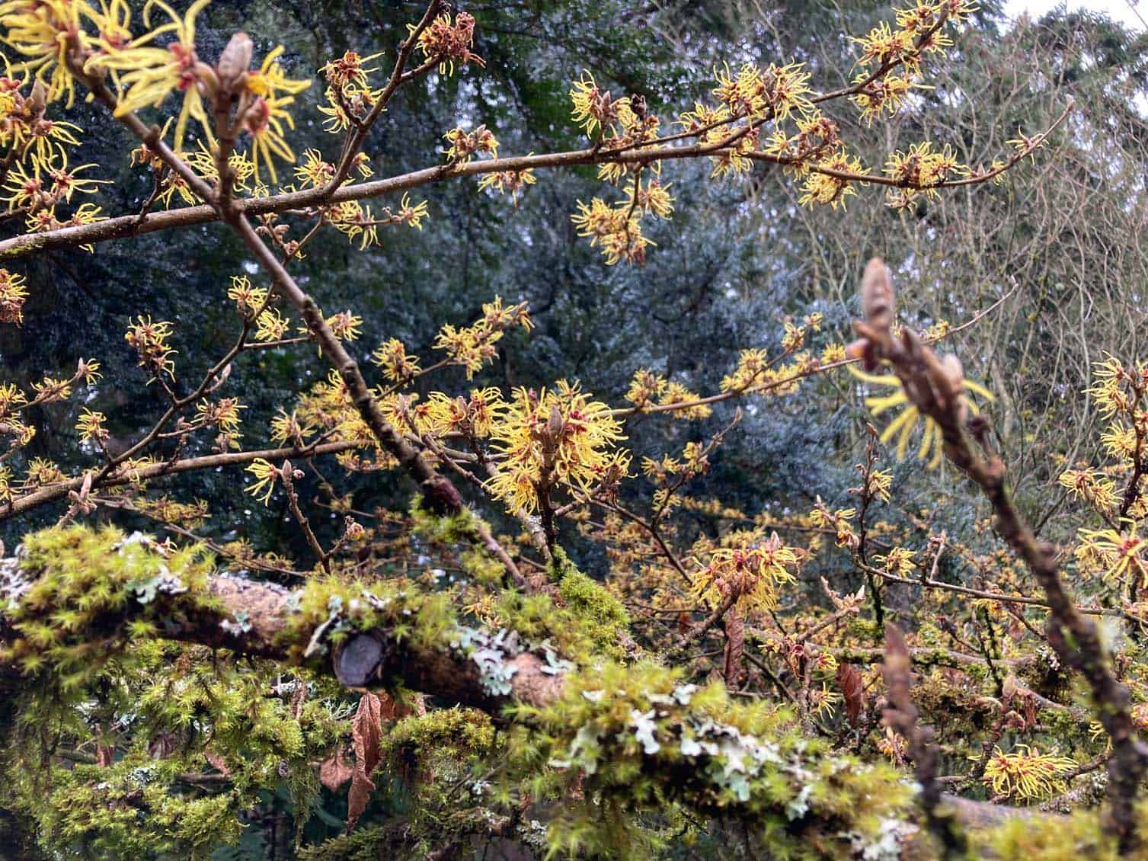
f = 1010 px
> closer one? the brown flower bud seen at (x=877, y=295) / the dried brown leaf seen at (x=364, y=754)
the brown flower bud
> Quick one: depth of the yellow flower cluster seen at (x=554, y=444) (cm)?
approx. 32.1cm
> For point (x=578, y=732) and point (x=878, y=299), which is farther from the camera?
point (x=578, y=732)
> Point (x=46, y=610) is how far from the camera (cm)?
approx. 28.0cm
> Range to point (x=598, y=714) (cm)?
approx. 25.9cm
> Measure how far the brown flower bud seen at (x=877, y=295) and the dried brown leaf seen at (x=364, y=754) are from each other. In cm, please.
approx. 26.1cm
